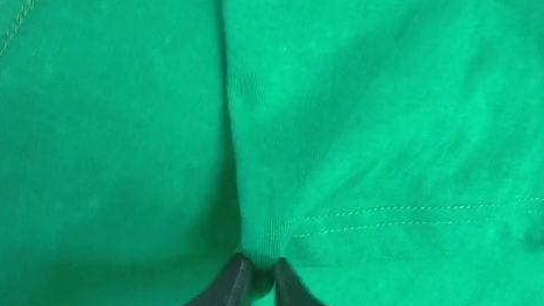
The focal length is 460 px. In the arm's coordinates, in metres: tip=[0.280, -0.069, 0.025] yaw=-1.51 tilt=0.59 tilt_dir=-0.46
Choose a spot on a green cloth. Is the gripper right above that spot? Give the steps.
Green cloth: at (401, 112)
Going straight down, the gripper lands at: (256, 260)
Error right in the picture ≈ 0.051 m
Error up in the picture ≈ 0.047 m
Picture right, in the arm's axes = (cos(yaw), sin(yaw)) = (cos(-1.51), sin(-1.51)) = (0.061, -0.998)
Picture up, in the arm's axes = (-sin(yaw), cos(yaw)) = (0.998, 0.061)
Move = error right × picture right + error up × picture up = 0.051 × (0.061, -0.998) + 0.047 × (0.998, 0.061) = (0.050, -0.048) m
Target = tip + move = (0.280, -0.069) + (0.050, -0.048) = (0.330, -0.117) m
Length of the move = √(0.050² + (-0.048)²) = 0.069 m
Lined up (within 0.02 m)? 0.069 ≥ 0.02, so no
